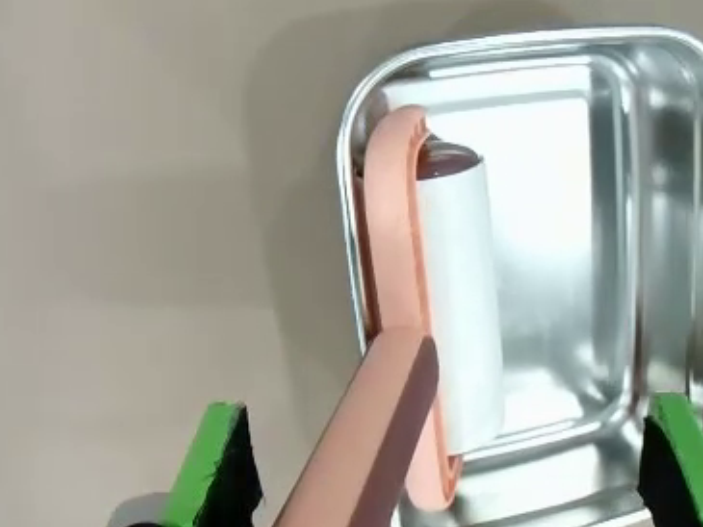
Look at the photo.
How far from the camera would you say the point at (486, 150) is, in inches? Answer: 9.8 in
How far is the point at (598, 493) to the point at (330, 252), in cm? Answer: 14.4 cm
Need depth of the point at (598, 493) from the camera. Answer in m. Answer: 0.260 m
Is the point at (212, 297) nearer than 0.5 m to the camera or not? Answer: yep
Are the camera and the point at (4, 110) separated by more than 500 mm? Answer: nope
